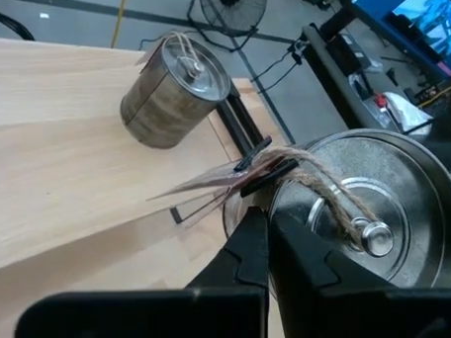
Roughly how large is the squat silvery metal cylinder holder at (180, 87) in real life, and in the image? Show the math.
Physical size: about 11.4 cm
Edges: (130, 132), (210, 53)
Apparent size = sqrt((210 - 130)^2 + (132 - 53)^2) = 112 px
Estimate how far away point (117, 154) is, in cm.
30.6
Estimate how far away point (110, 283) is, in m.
0.39
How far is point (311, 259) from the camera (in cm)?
7.0
